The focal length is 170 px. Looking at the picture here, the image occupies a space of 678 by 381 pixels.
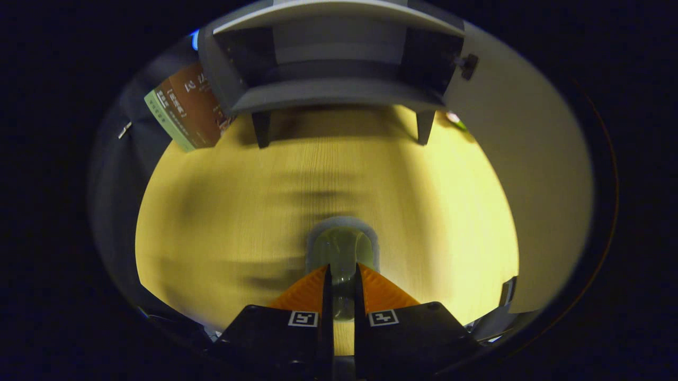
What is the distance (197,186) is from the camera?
0.891ft

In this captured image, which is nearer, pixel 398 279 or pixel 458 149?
pixel 398 279

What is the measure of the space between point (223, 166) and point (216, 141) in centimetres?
11.6

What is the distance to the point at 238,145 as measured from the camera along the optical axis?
0.32 m

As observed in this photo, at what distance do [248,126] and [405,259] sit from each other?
18.01 inches

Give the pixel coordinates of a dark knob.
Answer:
[468, 65]

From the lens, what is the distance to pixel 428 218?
0.25 metres

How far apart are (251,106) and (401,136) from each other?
0.29 m

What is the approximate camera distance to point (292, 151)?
1.012ft

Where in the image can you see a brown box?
(190, 105)

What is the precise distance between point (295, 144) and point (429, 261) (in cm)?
33.2

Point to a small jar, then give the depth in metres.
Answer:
(342, 251), 0.145 metres

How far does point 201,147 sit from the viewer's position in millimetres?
318

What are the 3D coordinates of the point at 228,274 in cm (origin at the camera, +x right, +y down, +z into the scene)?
(-17.9, 14.0, 20.3)

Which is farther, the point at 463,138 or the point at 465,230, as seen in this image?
the point at 463,138

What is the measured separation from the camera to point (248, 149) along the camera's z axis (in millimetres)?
314

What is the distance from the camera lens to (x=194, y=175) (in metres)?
0.28

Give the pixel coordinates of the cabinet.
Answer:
(333,63)

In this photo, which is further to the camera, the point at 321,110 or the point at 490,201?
the point at 321,110

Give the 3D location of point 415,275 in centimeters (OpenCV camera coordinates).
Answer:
(10.6, 13.0, 21.3)

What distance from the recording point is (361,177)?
28.5 centimetres

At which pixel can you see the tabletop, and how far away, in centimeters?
[222, 211], 25.0 centimeters
